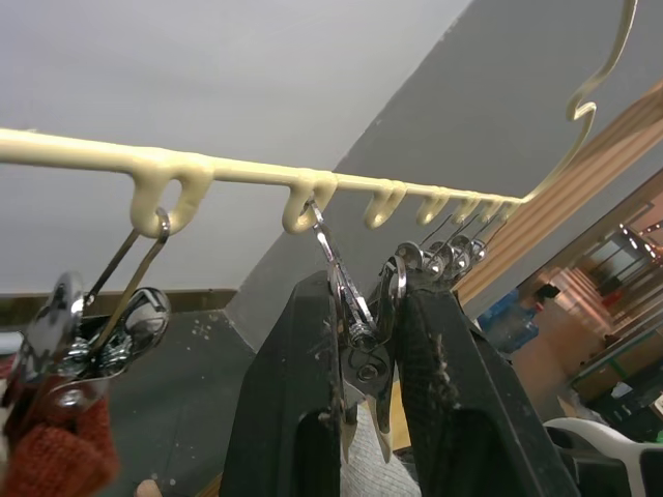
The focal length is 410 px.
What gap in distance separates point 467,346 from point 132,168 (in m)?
0.069

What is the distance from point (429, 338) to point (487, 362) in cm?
1.0

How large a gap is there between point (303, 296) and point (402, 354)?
0.077 feet

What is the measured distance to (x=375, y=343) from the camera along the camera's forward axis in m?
0.088

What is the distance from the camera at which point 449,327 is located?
73 millimetres

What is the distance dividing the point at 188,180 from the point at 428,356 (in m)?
0.059

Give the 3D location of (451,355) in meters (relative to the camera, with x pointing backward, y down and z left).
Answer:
(-0.067, 0.018, -0.020)

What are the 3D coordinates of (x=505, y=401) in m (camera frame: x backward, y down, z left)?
(-0.062, 0.024, -0.027)

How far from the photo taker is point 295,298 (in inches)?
3.19

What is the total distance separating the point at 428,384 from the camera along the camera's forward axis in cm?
6.6

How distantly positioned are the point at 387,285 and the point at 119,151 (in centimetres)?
5.9

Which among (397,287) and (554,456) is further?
(397,287)

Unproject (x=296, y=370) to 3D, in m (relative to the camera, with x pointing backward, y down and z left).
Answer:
(-0.064, 0.019, 0.005)

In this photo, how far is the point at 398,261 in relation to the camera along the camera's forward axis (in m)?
0.094

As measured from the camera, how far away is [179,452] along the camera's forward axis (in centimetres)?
88.9

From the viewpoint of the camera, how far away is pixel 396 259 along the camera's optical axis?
0.312 ft

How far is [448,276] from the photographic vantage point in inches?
5.07

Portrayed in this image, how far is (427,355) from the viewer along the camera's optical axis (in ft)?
0.225
